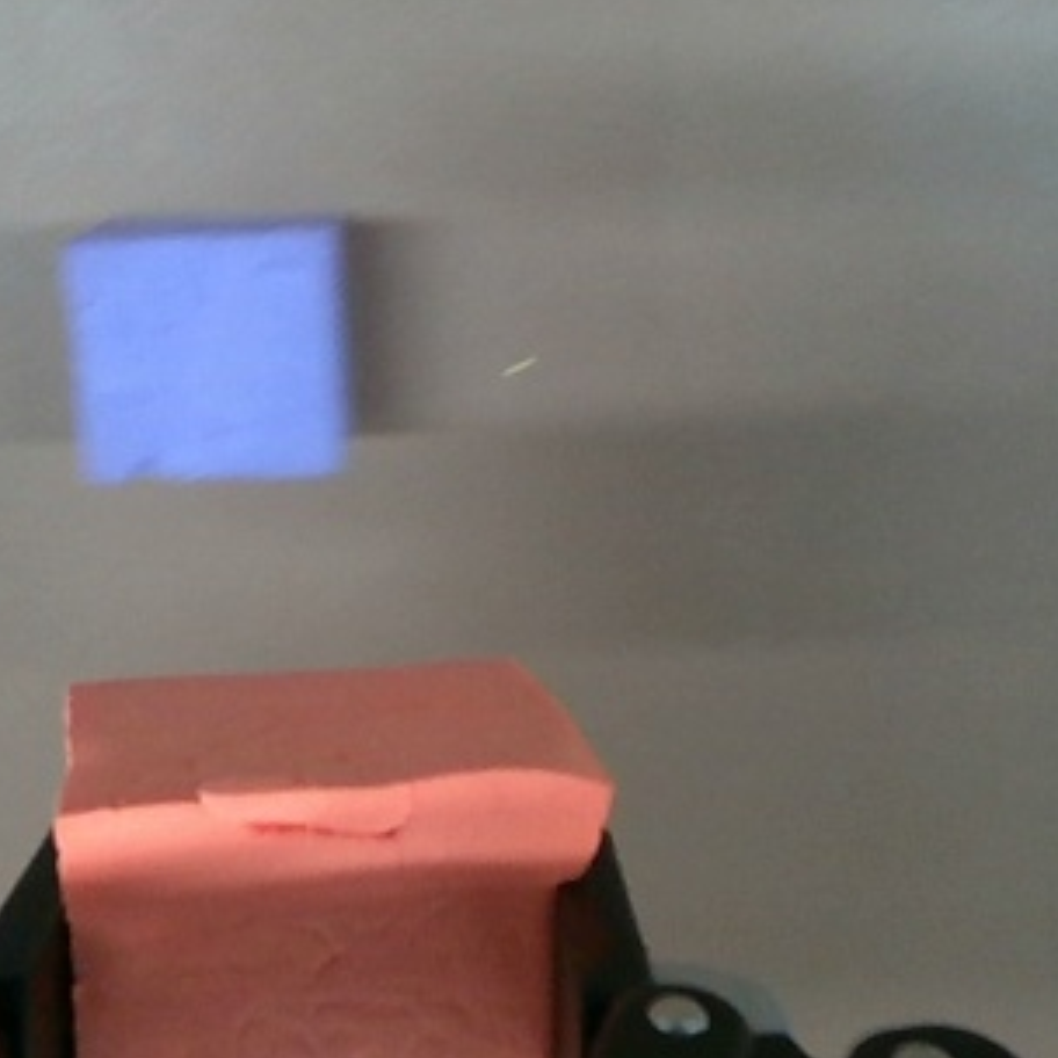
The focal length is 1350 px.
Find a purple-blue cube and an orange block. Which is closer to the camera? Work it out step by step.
Purple-blue cube: at (207, 321), depth ~ 32.0 cm
Orange block: at (314, 861), depth ~ 14.3 cm
Comparison: 14.3 < 32.0
Closer: orange block
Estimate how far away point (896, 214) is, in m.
0.372
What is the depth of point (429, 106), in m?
0.364
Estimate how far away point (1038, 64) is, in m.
0.363
